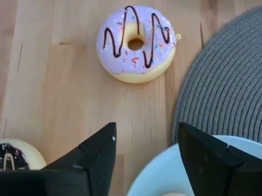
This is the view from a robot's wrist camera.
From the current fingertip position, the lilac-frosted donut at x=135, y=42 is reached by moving 0.008 m left, 0.045 m up and 0.120 m forward.
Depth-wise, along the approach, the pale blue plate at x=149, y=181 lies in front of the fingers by 0.048 m.
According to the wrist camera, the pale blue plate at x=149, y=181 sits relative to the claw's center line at 0.082 m down.
